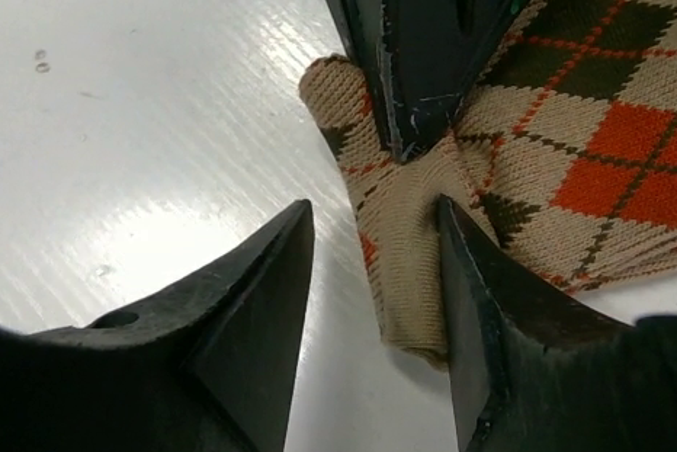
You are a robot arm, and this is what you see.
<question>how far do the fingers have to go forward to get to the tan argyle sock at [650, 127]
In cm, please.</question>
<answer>About 1.7 cm.</answer>
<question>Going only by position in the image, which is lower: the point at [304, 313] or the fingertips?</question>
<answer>The point at [304, 313] is lower in the image.</answer>
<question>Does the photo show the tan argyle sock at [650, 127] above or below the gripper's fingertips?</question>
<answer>In the photo, the tan argyle sock at [650, 127] is above the gripper's fingertips.</answer>
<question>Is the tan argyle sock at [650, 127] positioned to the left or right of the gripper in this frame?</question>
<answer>It's right for the tan argyle sock at [650, 127].</answer>
